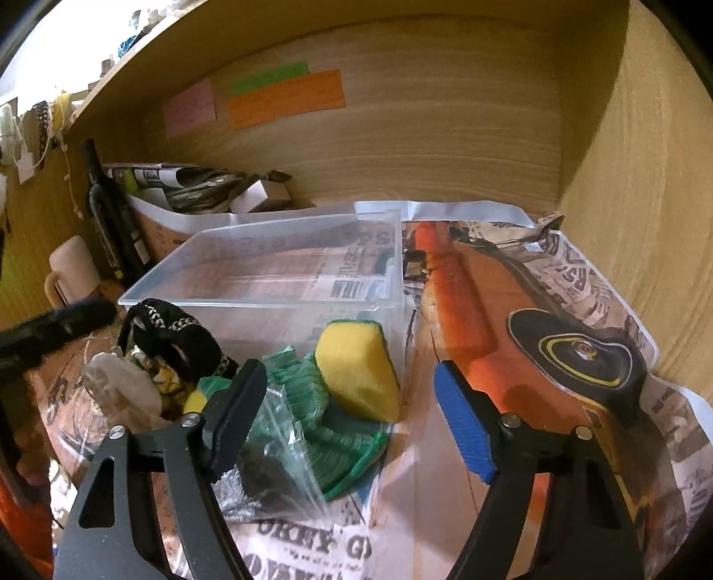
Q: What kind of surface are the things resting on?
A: They are resting on a surface covered with printed paper that has text and a large colourful picture on it.
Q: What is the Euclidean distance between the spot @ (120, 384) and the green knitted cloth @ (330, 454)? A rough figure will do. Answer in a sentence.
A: The real-world distance between the spot @ (120, 384) and the green knitted cloth @ (330, 454) is approximately 146mm.
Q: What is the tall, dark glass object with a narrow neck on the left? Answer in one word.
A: Bottle
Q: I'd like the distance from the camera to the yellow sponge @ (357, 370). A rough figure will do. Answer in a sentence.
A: Measured from the camera, the yellow sponge @ (357, 370) is 139mm away.
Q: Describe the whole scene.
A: A black gripper reaches toward a paper-covered surface inside a curved wooden enclosure. A clear plastic bin stands in the middle, with a yellow sponge, green fabric, crinkled clear plastic and a black bundle in front of it. A dark bottle, a pale mug and some folded papers are at the back left, and coloured paper notes are stuck to the wooden wall.
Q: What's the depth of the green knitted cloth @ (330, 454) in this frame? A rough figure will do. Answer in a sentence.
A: The distance from the camera to the green knitted cloth @ (330, 454) is 126mm.
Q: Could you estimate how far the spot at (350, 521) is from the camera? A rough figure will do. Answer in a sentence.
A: Measured from the camera, the spot at (350, 521) is 107mm away.
